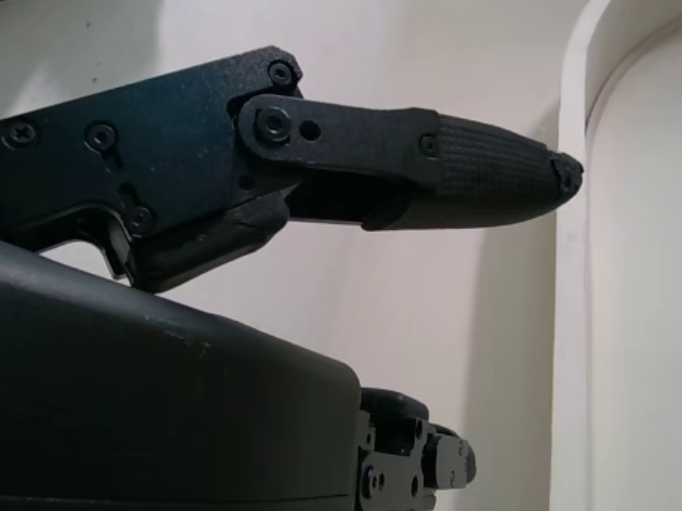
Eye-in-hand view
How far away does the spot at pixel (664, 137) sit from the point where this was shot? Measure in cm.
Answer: 96.3 cm from the camera.
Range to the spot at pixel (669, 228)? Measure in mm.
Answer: Maybe 873 mm.
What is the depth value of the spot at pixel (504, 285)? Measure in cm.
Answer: About 94.8 cm from the camera.
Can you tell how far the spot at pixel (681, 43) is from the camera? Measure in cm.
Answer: Roughly 106.1 cm.
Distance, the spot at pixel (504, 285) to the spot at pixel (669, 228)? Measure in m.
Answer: Approximately 0.251 m.
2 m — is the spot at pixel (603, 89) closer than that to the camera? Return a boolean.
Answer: True
